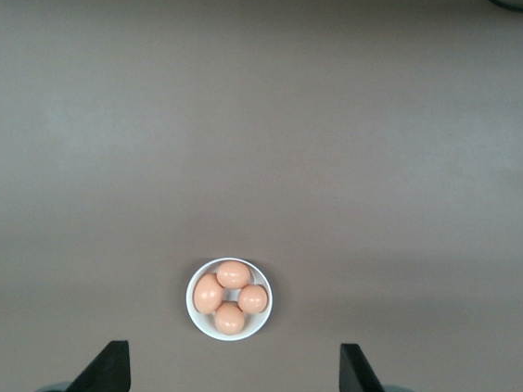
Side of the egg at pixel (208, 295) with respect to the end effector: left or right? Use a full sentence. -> For alignment with the egg at pixel (208, 295), the direction of travel is left.
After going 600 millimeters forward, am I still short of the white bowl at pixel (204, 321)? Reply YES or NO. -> NO
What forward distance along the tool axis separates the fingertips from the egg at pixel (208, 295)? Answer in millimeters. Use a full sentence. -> Along where the gripper points, the separation between its tips and the egg at pixel (208, 295) is 330 millimeters.
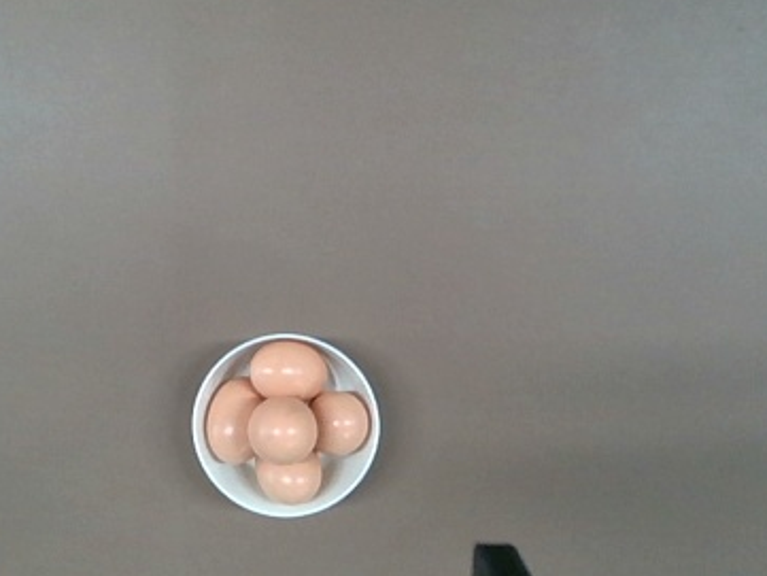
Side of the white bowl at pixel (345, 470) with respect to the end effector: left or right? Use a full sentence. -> For alignment with the white bowl, the direction of travel is right.
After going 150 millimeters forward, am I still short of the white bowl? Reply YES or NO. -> YES
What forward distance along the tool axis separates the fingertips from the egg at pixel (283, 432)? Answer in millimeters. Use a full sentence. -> Along where the gripper points, the separation between its tips and the egg at pixel (283, 432) is 334 millimeters.
